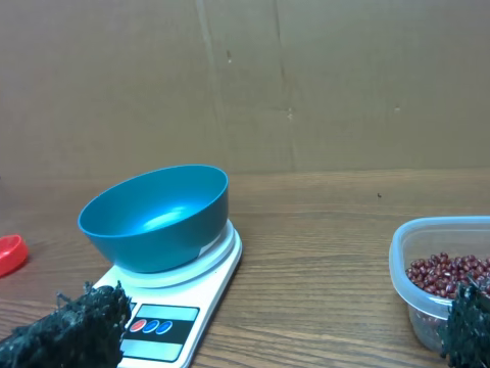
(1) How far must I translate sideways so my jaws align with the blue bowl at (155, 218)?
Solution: Left: 187 millimetres.
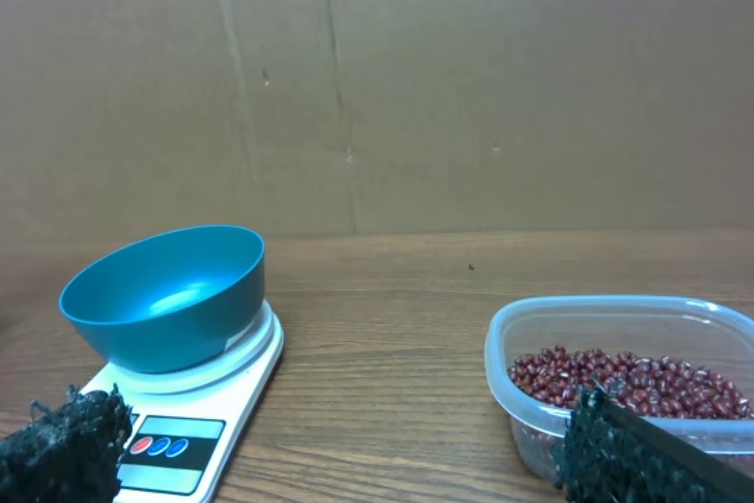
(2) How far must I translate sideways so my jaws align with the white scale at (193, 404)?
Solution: Left: 122 millimetres.
